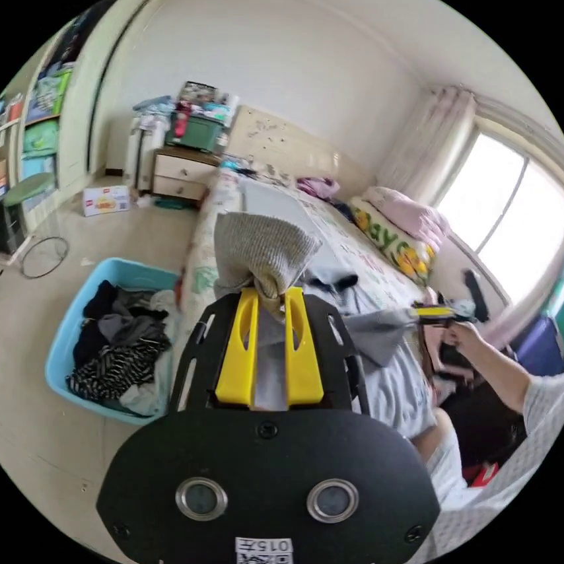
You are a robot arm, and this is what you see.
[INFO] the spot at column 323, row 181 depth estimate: 202 cm.
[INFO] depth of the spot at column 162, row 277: 71 cm.
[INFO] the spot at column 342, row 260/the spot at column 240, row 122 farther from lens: The spot at column 240, row 122.
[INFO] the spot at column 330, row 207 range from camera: 194 cm.
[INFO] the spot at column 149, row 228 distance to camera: 125 cm.
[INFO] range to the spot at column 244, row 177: 144 cm.
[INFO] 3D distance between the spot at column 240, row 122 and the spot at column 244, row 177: 80 cm.
